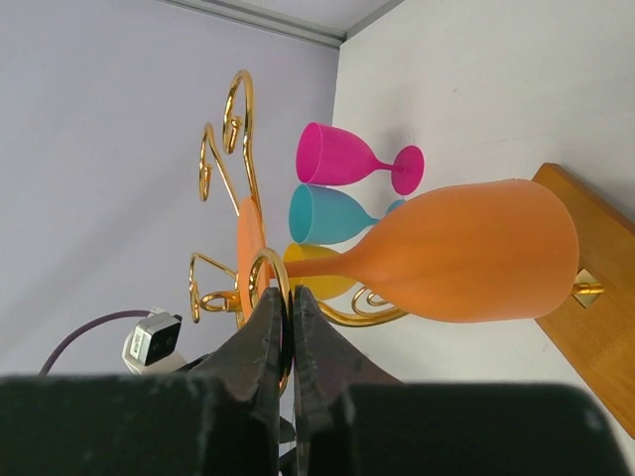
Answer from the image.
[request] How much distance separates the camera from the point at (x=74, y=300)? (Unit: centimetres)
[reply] 74.1 centimetres
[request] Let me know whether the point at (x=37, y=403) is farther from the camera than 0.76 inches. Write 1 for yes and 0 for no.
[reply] 1
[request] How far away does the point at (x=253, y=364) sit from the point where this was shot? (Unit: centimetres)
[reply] 8.0 centimetres
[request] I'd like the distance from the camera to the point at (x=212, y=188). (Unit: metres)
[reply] 0.831 metres
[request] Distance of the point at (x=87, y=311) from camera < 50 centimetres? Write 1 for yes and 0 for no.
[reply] 0
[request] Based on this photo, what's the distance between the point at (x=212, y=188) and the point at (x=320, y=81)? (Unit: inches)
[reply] 12.9 inches
